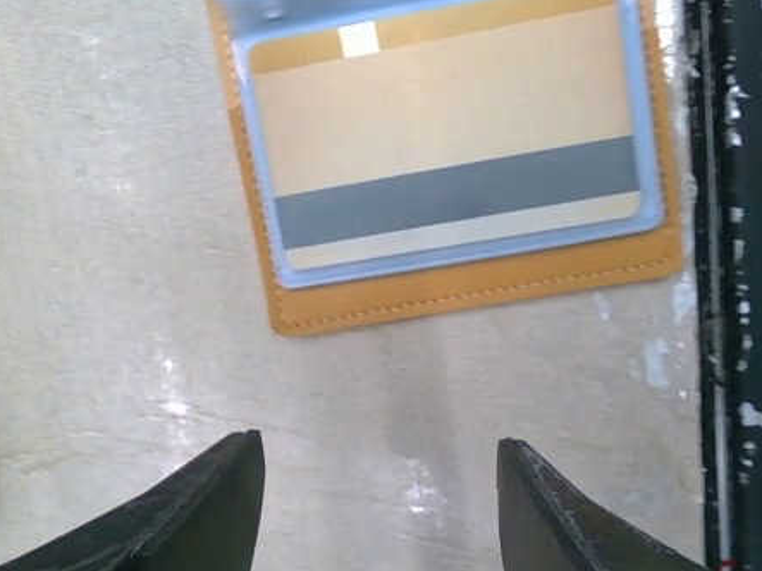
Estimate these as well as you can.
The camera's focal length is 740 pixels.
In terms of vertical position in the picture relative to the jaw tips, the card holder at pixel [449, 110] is further up.
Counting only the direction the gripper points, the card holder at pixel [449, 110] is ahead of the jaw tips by 7.7 centimetres.
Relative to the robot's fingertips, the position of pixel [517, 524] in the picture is lower.
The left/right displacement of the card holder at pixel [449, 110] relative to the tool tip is 1.6 centimetres to the right.
